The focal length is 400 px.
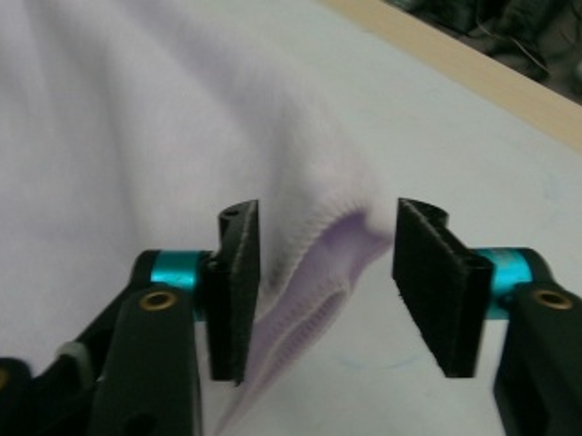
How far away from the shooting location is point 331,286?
137 mm

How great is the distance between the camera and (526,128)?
268 millimetres

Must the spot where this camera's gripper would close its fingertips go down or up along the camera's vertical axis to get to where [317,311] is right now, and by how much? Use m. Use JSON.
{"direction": "down", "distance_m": 0.024}

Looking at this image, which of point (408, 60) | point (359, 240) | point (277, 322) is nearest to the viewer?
point (277, 322)

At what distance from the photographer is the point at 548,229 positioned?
221 mm

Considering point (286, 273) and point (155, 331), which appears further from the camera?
point (286, 273)

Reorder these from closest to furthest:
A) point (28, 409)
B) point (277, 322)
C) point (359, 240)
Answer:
point (28, 409) < point (277, 322) < point (359, 240)

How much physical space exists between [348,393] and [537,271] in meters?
0.12

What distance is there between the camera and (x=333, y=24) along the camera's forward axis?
335 mm

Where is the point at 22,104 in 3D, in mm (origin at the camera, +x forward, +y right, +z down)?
(274, -189, -80)

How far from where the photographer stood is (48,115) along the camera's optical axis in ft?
0.87

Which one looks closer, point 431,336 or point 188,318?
point 188,318

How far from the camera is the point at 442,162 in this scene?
24.8 cm

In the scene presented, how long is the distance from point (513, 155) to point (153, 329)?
25.8cm

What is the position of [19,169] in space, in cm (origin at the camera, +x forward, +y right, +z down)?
(24.3, -17.0, -3.0)

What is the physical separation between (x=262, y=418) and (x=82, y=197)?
159 mm

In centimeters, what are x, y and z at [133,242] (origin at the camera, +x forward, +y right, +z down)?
(20.8, -8.3, 1.3)

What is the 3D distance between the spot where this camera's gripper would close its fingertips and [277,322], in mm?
39

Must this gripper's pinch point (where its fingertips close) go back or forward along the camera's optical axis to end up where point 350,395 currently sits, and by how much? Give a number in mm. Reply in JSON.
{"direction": "forward", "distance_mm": 58}

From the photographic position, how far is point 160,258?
0.268ft

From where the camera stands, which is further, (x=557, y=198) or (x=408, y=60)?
(x=408, y=60)

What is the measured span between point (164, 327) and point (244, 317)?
2.4cm

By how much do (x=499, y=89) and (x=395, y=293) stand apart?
20.8 cm

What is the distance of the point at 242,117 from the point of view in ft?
0.72

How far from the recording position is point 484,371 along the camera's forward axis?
17.7cm

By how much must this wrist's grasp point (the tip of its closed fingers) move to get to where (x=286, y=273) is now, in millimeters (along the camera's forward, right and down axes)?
(31, -9, 12)

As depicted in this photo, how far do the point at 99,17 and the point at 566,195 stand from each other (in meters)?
0.34
